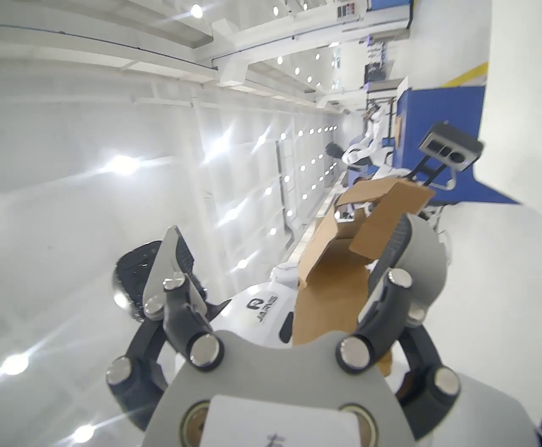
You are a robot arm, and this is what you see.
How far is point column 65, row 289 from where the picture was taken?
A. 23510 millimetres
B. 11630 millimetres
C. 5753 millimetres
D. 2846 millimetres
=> D.
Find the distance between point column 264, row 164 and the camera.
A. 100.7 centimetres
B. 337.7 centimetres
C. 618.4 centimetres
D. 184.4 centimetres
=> C.
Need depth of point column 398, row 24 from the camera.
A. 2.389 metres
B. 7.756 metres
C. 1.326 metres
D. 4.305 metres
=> D.
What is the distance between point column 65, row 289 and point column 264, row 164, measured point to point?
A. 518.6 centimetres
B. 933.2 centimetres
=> A.
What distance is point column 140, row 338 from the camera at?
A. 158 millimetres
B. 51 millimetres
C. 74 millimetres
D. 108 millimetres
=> C.
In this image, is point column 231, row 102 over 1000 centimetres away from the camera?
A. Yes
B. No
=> B.
